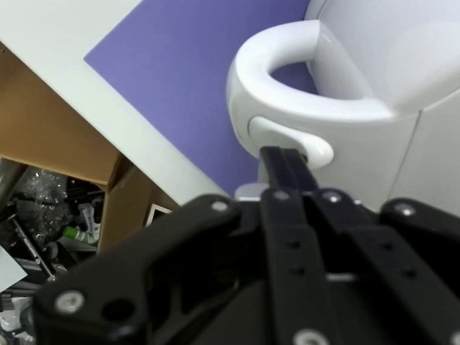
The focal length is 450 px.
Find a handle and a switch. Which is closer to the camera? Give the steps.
Handle: at (248, 69), depth ≈ 21.3 cm
Switch: at (295, 139), depth ≈ 17.8 cm
Depths: 17.8 < 21.3
Answer: switch
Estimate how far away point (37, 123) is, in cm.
79.0
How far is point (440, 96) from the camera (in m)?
0.160
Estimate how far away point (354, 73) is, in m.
0.214
